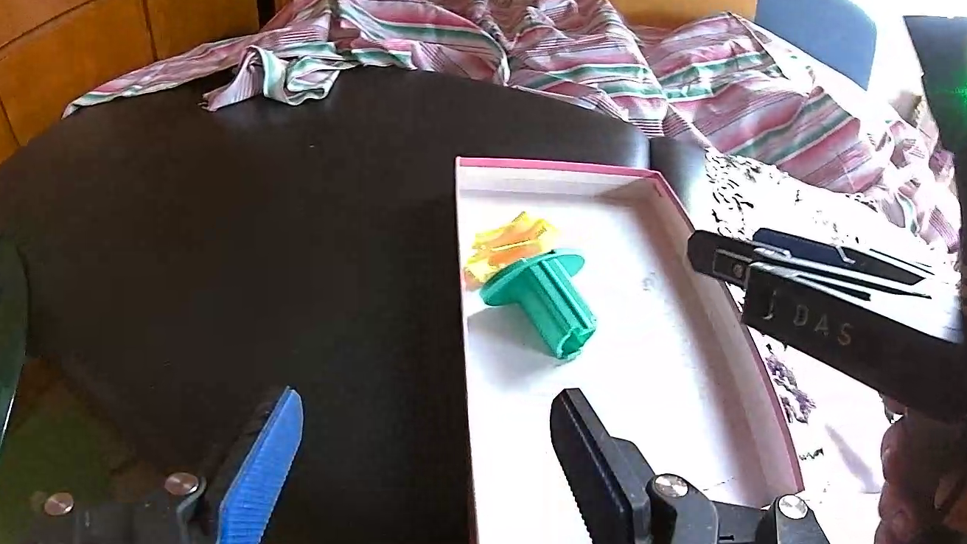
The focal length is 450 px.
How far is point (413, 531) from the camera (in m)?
0.201
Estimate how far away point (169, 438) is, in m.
0.227
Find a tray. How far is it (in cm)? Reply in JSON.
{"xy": [671, 370], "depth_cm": 26.0}
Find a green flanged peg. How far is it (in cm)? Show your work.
Location: (536, 284)
Edge pixels: (512, 263), (595, 327)
Size in the image = √((595 − 512)² + (327 − 263)²) = 105 px
Actual size ≈ 6.3 cm
Distance = focal length × actual size ÷ size in the image = 450 × 6.3 ÷ 105 = 27.0 cm
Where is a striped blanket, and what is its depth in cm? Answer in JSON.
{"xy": [721, 84], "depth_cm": 63.5}
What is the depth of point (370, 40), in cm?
59.1
